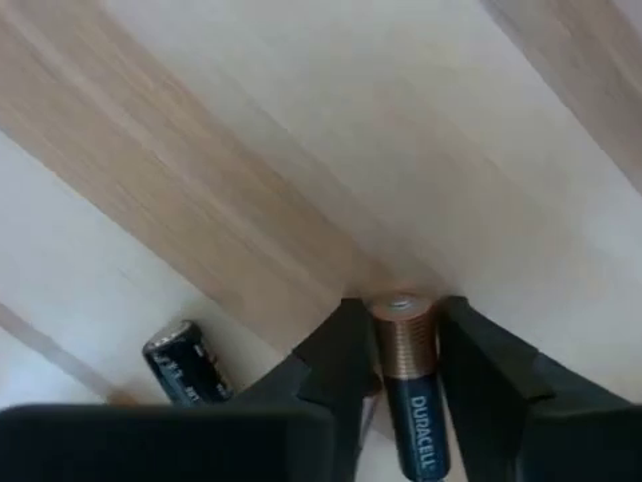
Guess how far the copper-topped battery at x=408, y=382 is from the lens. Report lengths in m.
About 0.09 meters.
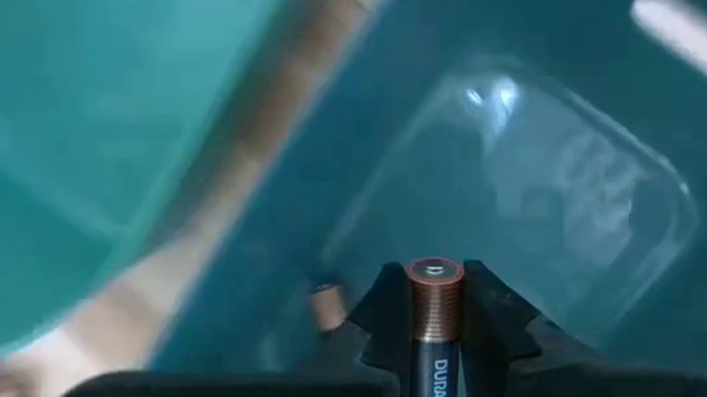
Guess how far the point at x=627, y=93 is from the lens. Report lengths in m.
About 0.14 meters.
